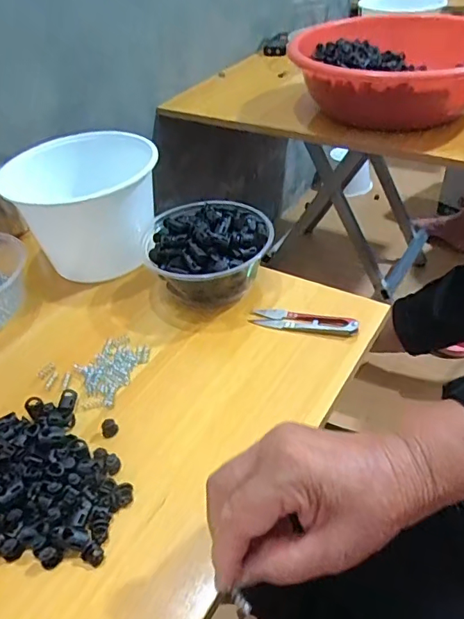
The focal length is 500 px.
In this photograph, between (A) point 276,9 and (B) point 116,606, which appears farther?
(A) point 276,9

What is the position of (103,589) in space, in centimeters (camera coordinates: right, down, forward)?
(-8.1, 17.6, 31.3)

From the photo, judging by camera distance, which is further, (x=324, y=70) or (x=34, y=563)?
(x=324, y=70)

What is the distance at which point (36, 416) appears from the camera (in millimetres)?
410

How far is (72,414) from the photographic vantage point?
41.5 cm

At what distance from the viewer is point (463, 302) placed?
2.775ft

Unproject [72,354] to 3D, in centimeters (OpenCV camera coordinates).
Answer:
(-15.0, 4.2, 46.7)

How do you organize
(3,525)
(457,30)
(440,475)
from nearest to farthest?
(440,475) → (3,525) → (457,30)

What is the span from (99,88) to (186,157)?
1.179ft

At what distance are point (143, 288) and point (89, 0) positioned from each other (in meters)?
0.539

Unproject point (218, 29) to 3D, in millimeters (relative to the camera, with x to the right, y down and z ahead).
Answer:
(-30, -608, 1080)

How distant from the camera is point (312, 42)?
86.7cm

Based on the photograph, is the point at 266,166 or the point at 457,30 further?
the point at 266,166

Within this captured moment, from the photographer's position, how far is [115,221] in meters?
0.539

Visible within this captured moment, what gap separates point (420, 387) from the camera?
1063mm

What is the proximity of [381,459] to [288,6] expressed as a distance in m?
1.122

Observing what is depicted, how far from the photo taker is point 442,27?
36.91 inches

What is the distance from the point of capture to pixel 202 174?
1275mm

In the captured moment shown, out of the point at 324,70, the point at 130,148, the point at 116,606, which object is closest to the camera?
the point at 116,606

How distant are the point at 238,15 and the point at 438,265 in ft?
2.843

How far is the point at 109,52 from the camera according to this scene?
85.2cm

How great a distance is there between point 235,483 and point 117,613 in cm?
11.9

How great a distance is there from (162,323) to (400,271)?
3.191ft
